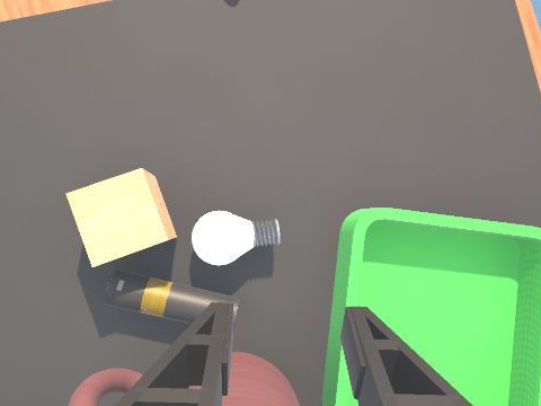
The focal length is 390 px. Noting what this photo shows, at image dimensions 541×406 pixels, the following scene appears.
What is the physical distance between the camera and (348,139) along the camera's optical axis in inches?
9.07

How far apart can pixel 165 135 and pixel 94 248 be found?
0.07 metres

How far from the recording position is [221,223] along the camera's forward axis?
0.634 ft

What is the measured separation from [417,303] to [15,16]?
0.902 ft

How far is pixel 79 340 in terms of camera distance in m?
0.21

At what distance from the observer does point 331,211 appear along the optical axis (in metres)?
0.23

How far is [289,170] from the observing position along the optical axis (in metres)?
0.23

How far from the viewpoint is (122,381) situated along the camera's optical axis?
0.570 ft

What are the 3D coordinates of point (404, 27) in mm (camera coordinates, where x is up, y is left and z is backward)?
(105, -80, -238)

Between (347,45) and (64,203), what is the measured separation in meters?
0.18

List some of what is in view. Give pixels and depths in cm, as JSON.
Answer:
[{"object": "cube", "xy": [121, 215], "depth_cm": 17.9}, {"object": "tray", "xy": [451, 300], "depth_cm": 23.0}, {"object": "bulb", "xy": [230, 236], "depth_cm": 19.3}, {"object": "battery", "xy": [161, 297], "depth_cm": 19.6}]

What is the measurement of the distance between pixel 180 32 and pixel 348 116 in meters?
0.11

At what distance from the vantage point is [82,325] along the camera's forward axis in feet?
0.68

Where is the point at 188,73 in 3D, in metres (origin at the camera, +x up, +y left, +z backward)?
(0.073, 0.046, -0.221)

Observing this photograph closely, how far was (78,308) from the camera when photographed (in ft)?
0.68
